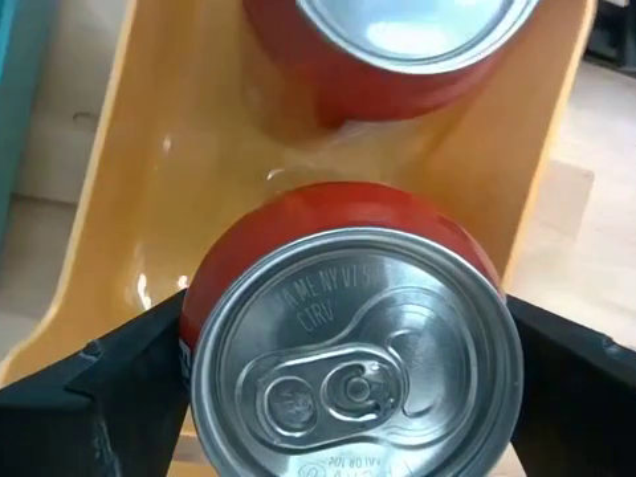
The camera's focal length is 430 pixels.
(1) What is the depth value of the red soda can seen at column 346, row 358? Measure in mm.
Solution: 71 millimeters
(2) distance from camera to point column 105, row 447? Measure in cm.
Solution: 6.1 centimeters
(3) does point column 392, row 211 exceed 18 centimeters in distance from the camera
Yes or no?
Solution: no
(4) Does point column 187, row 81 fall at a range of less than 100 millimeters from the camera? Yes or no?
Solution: no
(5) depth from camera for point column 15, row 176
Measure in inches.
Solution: 7.0 inches
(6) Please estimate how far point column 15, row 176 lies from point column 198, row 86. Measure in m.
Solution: 0.087 meters
